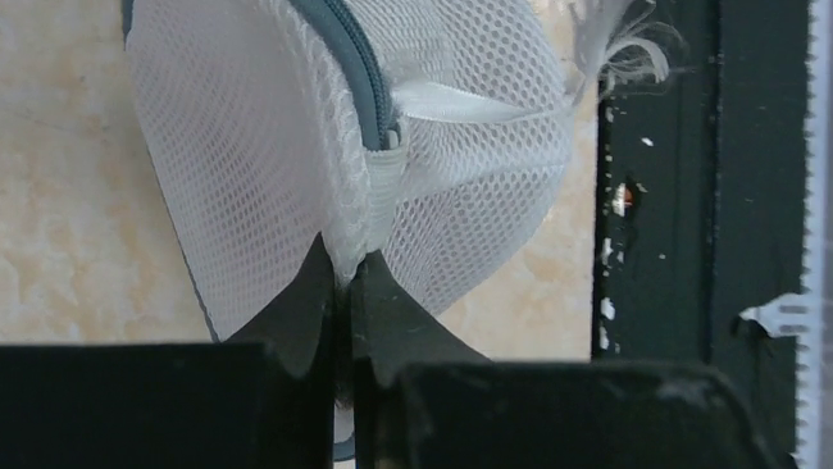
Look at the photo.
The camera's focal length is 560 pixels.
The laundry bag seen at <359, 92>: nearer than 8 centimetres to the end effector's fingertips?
yep
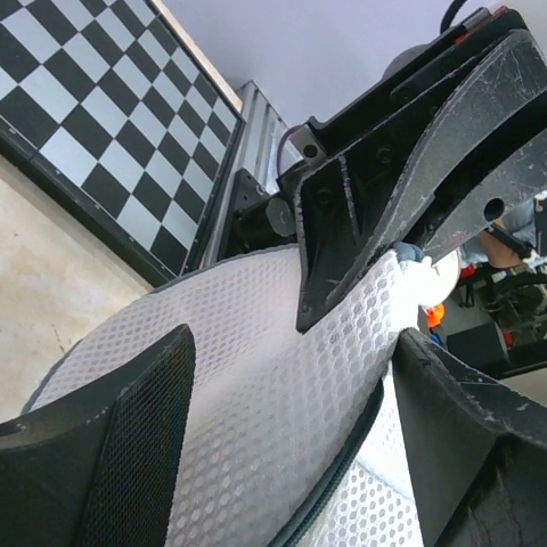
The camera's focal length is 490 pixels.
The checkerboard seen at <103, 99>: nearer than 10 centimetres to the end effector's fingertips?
nope
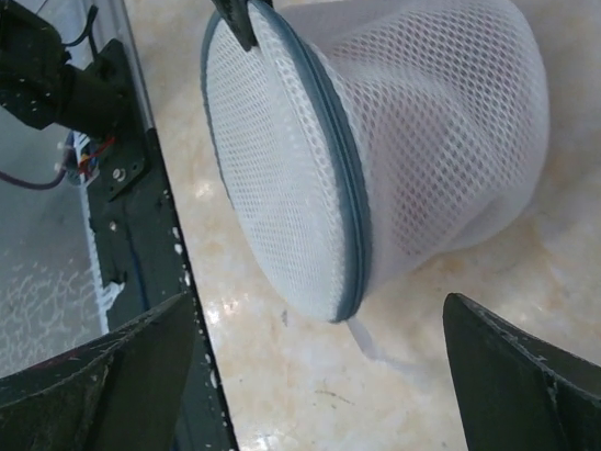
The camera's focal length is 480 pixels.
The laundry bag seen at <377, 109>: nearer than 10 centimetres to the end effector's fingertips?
yep
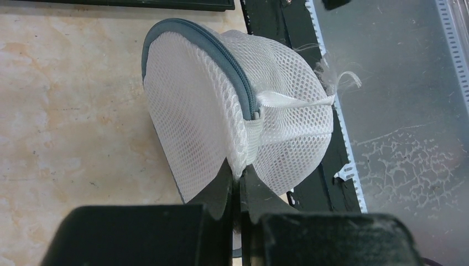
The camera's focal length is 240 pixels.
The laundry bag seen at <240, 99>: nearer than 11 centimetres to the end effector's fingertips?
yep
